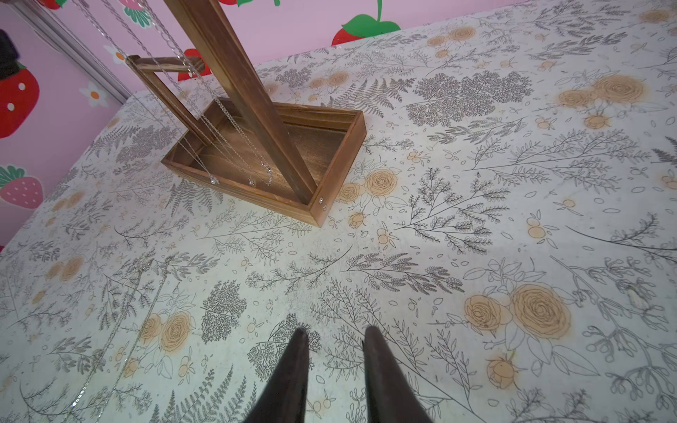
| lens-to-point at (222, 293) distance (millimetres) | 280 |
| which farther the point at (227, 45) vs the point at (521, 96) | point at (521, 96) |
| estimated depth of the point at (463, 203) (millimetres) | 254 |
